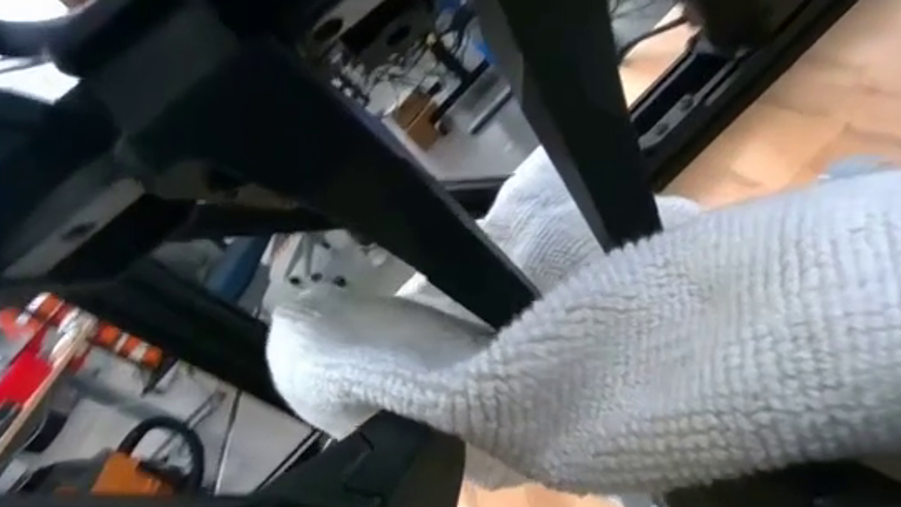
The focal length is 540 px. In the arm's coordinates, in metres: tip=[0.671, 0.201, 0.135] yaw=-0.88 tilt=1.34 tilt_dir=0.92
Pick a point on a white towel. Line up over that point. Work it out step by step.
White towel: pixel (644, 383)
Going straight down, the gripper lands at: (560, 390)
Error right in the image ≈ 0.025 m
Error up in the image ≈ -0.023 m
Image right, in the arm's axes = (cos(yaw), sin(yaw)) = (cos(-0.88), sin(-0.88)) = (0.637, -0.771)
Image up, in the arm's axes = (-sin(yaw), cos(yaw)) = (0.771, 0.637)
Move = error right × image right + error up × image up = 0.025 × (0.637, -0.771) + (-0.023) × (0.771, 0.637) = (-0.002, -0.034) m
Target = tip + move = (0.671, 0.201) + (-0.002, -0.034) = (0.669, 0.167) m
Distance to move = √((-0.002)² + (-0.034)²) = 0.034 m
Lined up to begin with (within 0.02 m)? 0.034 ≥ 0.02, so no
